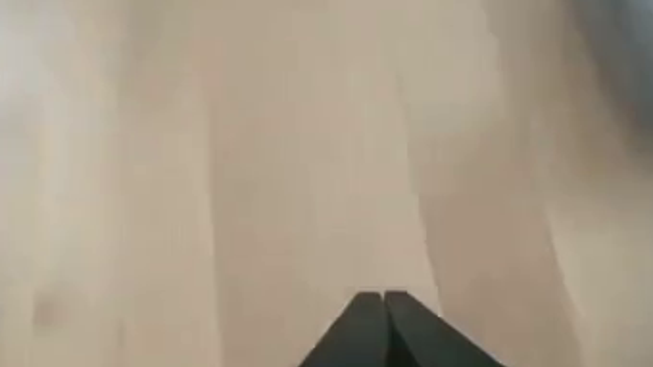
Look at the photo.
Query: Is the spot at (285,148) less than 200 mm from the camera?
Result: no
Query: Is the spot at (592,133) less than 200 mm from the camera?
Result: no
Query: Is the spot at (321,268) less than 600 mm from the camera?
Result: yes
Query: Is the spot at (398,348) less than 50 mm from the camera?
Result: no
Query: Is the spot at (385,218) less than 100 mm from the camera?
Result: no
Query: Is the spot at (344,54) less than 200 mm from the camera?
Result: no
